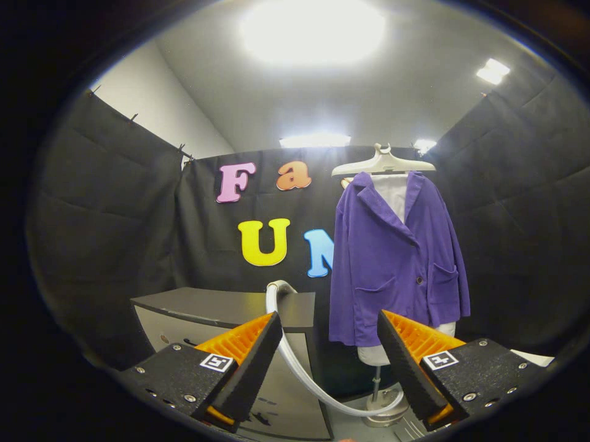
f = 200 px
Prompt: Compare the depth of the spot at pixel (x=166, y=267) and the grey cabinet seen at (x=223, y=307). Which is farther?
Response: the spot at pixel (x=166, y=267)

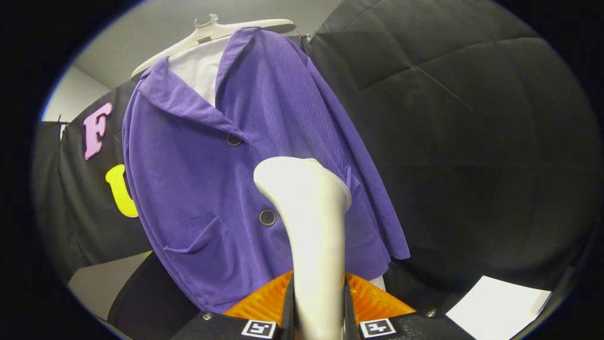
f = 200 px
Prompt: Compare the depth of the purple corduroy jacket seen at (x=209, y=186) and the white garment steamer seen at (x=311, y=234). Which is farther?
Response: the purple corduroy jacket

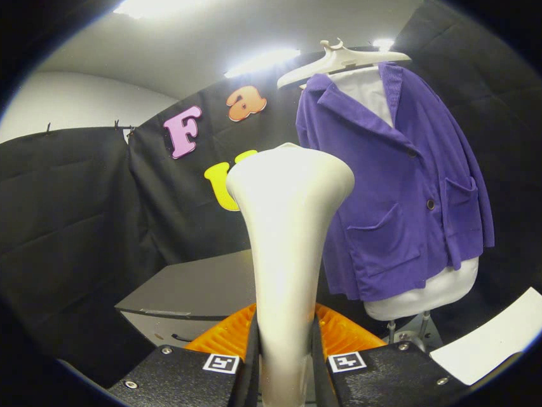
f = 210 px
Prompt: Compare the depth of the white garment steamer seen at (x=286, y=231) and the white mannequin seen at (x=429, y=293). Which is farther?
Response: the white mannequin

